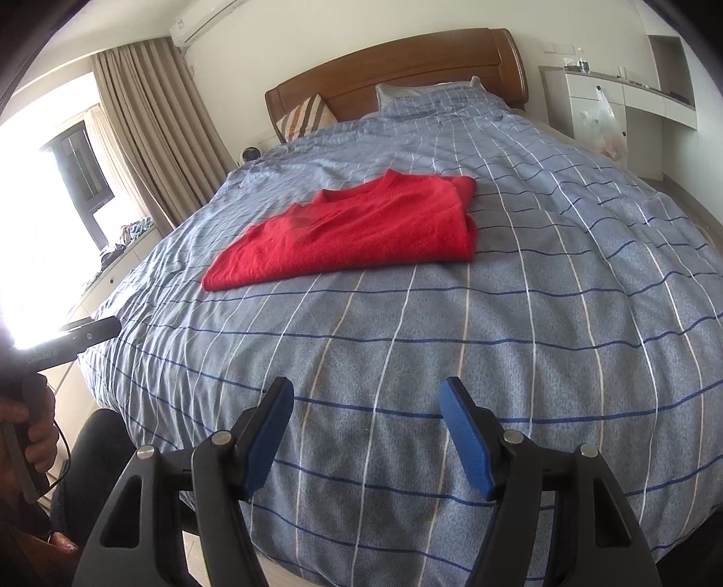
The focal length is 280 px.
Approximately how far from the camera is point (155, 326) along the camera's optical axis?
368 mm

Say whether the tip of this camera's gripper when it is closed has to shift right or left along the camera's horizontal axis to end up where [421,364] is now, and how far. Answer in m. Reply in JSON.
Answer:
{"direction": "right", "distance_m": 0.035}

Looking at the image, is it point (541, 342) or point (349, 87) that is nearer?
point (541, 342)

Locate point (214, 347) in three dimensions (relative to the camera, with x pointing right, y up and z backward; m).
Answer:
(-0.159, -0.039, -0.260)

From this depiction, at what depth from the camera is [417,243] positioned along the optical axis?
24.1cm

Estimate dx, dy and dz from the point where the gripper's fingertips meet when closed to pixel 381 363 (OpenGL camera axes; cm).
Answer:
(1.0, 0.1, -5.6)

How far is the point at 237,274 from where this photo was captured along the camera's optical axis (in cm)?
33.0

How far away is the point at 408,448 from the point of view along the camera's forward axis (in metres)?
0.152

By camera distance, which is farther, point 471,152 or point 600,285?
point 471,152

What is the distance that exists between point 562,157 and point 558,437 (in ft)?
1.410

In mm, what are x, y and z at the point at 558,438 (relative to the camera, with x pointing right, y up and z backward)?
(108, -71, -116)

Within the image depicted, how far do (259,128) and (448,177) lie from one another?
229.1 centimetres

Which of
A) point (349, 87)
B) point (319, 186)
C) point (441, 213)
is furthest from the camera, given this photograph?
point (349, 87)

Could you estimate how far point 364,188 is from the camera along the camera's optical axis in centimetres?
45.6

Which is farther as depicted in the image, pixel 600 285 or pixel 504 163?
pixel 504 163

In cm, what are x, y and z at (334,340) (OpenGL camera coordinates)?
(-2.4, -2.3, -21.1)

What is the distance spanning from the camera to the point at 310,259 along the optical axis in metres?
0.280

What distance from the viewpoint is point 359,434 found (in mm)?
167

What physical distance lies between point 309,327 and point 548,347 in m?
0.182

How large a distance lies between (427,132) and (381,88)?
0.895 meters

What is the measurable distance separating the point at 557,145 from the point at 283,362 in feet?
1.868

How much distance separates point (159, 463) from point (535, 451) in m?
0.110

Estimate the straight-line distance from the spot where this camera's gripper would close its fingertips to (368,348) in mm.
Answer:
69

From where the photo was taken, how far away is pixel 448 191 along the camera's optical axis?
31.0 centimetres

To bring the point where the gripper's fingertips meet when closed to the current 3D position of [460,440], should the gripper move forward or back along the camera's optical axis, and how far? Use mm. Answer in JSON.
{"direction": "back", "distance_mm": 44}

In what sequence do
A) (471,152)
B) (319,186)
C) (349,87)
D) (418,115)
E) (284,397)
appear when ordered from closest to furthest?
(284,397) → (471,152) → (319,186) → (418,115) → (349,87)

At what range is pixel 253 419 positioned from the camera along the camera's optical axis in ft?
0.271
